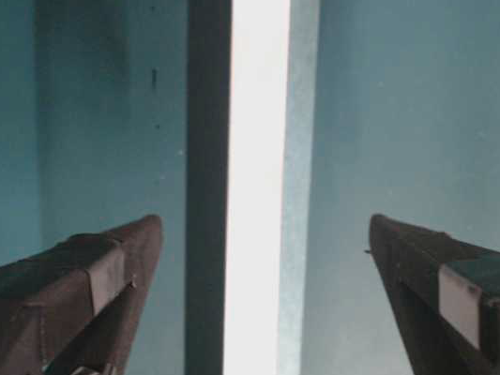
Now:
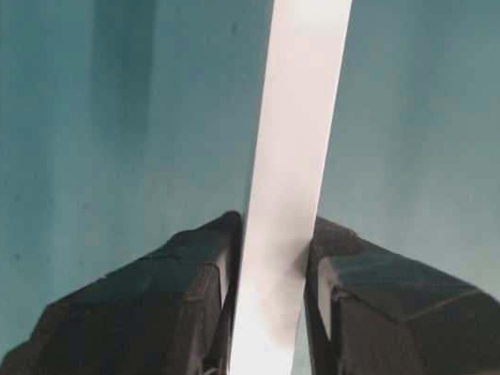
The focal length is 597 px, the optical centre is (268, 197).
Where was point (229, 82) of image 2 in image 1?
[145, 148]
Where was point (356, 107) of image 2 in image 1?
[371, 162]
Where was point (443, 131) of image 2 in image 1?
out of view
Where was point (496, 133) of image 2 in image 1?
out of view
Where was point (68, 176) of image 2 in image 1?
out of view
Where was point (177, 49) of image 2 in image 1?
[48, 104]
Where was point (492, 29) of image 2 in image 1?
out of view
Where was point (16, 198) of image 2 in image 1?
out of view
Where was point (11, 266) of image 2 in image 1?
out of view
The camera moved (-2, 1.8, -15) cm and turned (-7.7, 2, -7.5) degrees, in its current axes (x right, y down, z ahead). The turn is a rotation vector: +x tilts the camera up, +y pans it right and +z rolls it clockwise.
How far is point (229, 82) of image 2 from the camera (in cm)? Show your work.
Match in image 1: (145, 148)
Lens distortion: small
With the camera's turn undone = (145, 148) rotated by (7.7, -2, 7.5) degrees = (133, 48)
Shift in x = 133 - 229 = -96 px
Pixels from centre = 133 - 268 = -135 px
Depth = (focal length * move right - pixels from centre * move ahead) / shift = (597 * (-2) - (-135) * (-15)) / (-96) = (-1194 - 2025) / (-96) = -3219 / (-96) = 33.5 cm
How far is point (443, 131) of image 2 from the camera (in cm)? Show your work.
Match in image 1: out of view, so can't triangulate
Estimated depth ≈ 35.2 cm
